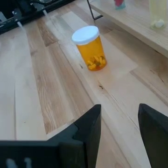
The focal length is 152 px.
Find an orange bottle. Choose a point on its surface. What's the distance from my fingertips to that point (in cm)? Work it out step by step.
Where the fingertips would meet: pixel (120, 110), depth ≈ 10.9 cm
Orange bottle: pixel (89, 48), depth ≈ 24.5 cm
Forward = object depth - fingertip depth = 24.5 - 10.9 = 13.6 cm
Right of the fingertips ≈ -3.8 cm
Down from the fingertips ≈ -7.8 cm
Total distance = √(forward² + right² + down²) = √(13.6² + (-3.8)² + (-7.8)²) = 16.1 cm
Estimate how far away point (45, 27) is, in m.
0.507
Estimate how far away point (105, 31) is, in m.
0.374
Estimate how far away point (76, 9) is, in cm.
55.4
